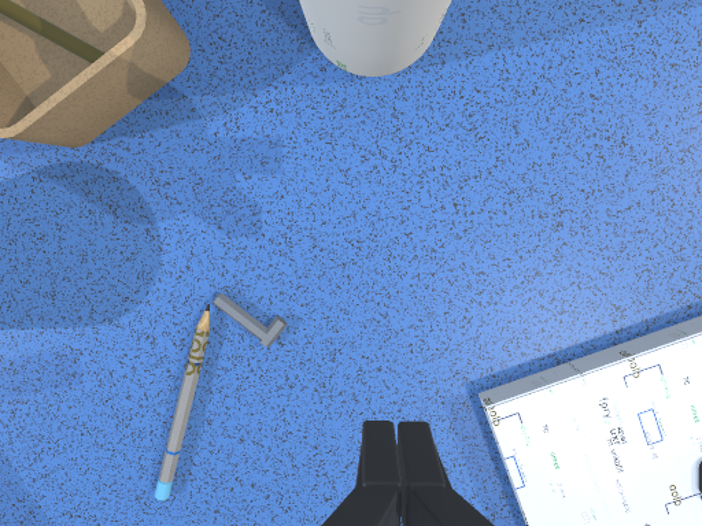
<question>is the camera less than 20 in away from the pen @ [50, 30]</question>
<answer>Yep</answer>
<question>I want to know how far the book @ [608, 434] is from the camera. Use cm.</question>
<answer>27.4 cm</answer>
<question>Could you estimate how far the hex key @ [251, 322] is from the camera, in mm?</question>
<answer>283 mm</answer>
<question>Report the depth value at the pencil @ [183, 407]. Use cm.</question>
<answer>29.0 cm</answer>
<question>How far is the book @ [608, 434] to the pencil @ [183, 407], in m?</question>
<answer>0.221 m</answer>
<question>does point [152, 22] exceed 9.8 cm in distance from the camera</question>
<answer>Yep</answer>
